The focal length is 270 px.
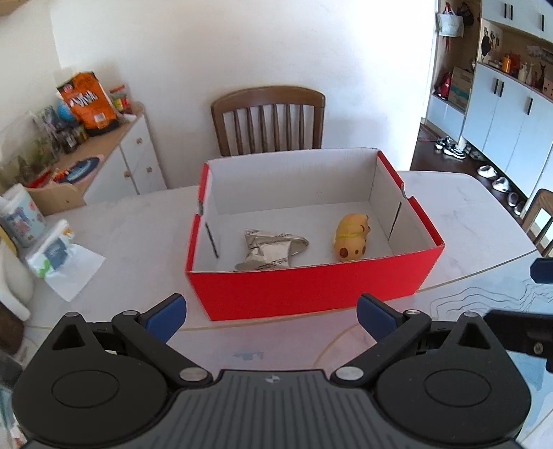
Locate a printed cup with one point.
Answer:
[21, 218]

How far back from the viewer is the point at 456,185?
19.77 inches

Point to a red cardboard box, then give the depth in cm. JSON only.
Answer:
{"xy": [310, 290], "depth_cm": 27.1}

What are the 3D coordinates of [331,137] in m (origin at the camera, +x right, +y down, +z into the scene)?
(0.246, -0.391, 1.136)

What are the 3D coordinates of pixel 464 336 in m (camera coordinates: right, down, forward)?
(0.068, 0.039, 0.072)

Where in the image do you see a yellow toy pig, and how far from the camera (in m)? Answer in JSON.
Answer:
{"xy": [351, 237], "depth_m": 0.344}

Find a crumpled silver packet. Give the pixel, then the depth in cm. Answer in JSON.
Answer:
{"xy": [271, 250], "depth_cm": 33.9}

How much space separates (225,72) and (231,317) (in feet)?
2.997

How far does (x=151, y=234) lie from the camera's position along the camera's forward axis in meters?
0.424

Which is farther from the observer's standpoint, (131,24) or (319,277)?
(131,24)

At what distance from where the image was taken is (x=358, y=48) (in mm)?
856

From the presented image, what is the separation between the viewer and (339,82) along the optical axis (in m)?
0.961

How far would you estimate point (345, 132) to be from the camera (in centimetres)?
112.7

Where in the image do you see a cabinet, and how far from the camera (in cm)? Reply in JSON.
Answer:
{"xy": [129, 163], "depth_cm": 78.7}

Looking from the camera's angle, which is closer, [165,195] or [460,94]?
[165,195]

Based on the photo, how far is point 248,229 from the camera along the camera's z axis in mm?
422

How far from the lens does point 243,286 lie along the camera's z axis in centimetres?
25.0

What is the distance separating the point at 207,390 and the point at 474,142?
271.4 centimetres

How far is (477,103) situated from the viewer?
166.9cm

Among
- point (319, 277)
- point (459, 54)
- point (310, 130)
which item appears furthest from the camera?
point (459, 54)

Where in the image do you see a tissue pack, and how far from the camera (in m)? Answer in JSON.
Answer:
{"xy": [53, 253], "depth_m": 0.331}

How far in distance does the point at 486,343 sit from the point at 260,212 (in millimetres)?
404

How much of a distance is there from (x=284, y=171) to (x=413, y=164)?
1.959 m
